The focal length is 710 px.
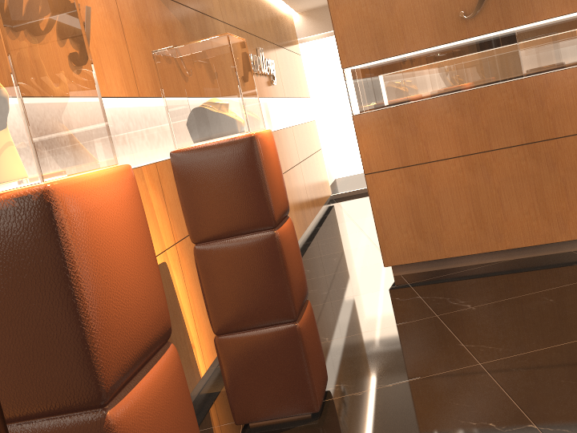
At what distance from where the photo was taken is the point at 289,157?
9102 millimetres

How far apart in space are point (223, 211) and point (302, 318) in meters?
0.70

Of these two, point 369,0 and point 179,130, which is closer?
point 179,130

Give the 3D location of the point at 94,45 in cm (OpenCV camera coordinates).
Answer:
(-103, -91, 380)

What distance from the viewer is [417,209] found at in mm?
6003

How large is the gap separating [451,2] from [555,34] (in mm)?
846

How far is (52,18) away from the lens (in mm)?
1661

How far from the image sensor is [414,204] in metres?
6.00

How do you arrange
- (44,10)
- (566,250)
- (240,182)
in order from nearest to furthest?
(44,10), (240,182), (566,250)

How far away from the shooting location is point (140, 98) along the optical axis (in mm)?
4327

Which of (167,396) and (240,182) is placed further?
(240,182)

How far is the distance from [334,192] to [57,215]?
11.3m

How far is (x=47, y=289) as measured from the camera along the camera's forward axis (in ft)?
4.86

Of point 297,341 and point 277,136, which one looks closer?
point 297,341

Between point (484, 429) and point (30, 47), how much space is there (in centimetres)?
253

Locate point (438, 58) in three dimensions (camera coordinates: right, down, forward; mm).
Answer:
(1221, -1279, 5701)

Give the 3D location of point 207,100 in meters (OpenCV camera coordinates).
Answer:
(-0.40, -0.57, 3.52)

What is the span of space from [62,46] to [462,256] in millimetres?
4828

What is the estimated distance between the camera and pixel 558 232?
5.66 m

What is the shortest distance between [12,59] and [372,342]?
356cm

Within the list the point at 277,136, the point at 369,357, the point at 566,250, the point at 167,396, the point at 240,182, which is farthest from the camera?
the point at 277,136

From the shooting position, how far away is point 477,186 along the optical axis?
5.80 m

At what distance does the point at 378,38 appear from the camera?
5824 millimetres
